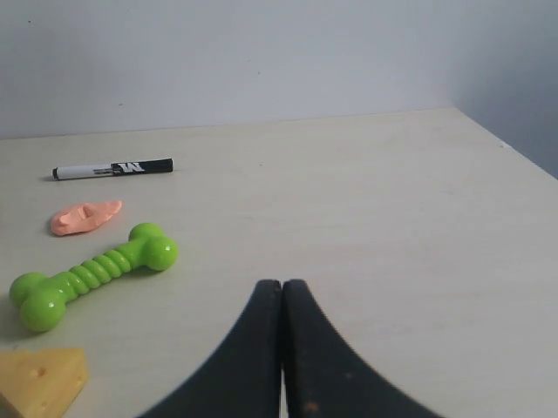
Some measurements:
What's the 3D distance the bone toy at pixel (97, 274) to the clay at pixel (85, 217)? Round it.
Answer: 0.12 meters
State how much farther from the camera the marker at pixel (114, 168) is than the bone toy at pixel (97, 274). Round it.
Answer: 0.18 meters
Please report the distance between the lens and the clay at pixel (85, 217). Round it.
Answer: 0.46 meters
